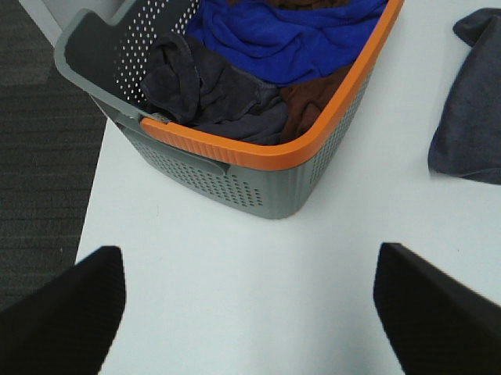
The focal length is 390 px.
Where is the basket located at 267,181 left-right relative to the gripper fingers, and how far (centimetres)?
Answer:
1.9cm to the right.
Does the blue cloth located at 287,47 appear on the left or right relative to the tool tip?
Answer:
Right.
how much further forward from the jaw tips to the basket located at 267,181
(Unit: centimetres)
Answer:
21.4cm.
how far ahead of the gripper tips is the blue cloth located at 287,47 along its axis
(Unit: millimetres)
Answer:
437mm.
